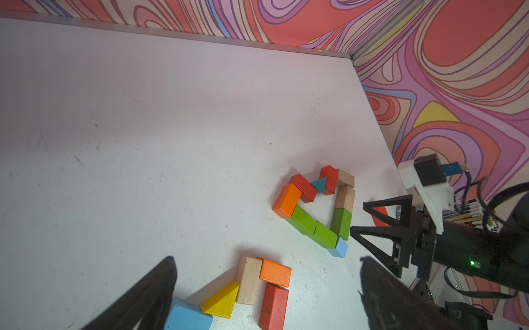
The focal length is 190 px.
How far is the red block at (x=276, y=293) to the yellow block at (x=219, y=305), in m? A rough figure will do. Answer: 0.09 meters
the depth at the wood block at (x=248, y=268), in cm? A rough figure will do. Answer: 29 centimeters
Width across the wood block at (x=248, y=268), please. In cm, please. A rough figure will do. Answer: 4 centimeters
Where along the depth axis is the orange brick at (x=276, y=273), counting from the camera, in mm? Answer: 314 millimeters
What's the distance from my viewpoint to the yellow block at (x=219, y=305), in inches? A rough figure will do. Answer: 10 inches
